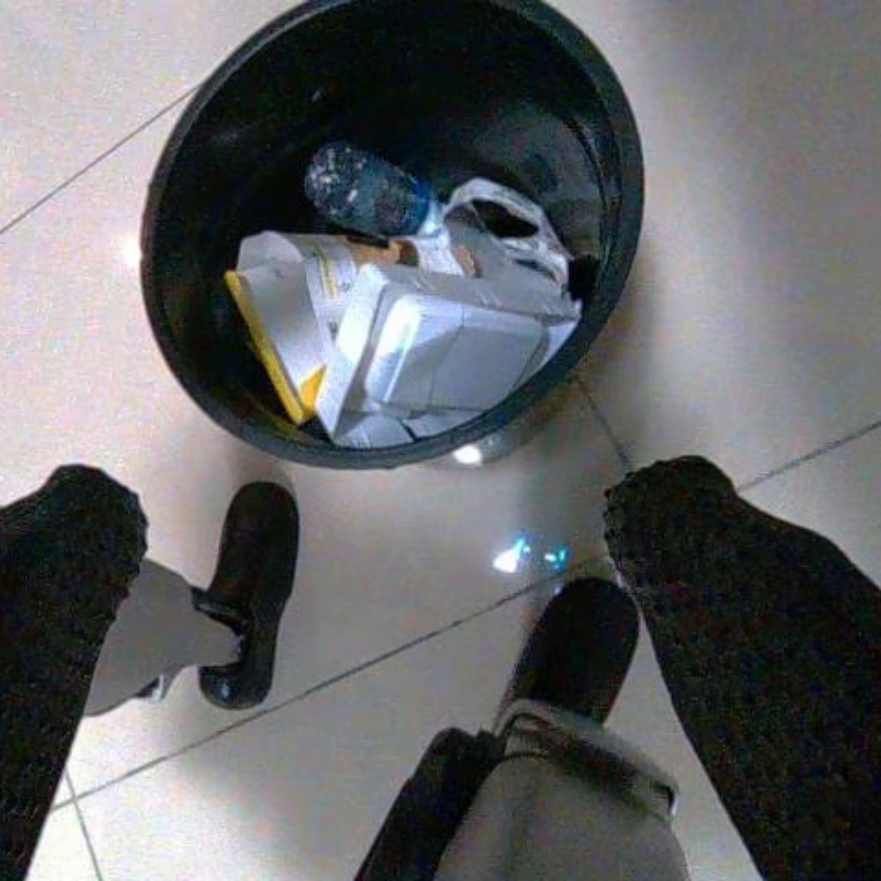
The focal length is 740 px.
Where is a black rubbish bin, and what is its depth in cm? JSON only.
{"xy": [404, 74], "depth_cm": 42.1}
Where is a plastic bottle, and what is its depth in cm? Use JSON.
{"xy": [358, 191], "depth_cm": 44.8}
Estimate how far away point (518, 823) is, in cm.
20.5
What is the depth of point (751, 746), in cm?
7.3
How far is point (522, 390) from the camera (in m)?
0.307
